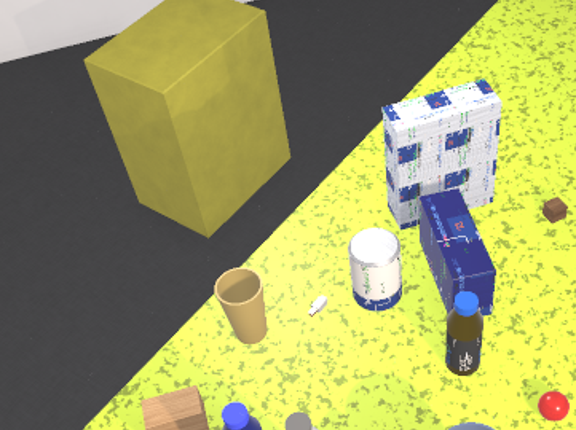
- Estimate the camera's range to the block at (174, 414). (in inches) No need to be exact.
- Approx. 41 inches.
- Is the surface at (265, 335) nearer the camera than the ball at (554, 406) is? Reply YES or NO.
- NO.
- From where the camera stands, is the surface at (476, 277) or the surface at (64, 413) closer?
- The surface at (476, 277).
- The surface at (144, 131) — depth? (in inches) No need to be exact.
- Approx. 87 inches.
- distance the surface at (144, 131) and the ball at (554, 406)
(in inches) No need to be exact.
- Approx. 59 inches.
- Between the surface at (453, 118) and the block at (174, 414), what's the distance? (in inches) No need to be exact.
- Approx. 22 inches.
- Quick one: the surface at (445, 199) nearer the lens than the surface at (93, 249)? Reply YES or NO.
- YES.
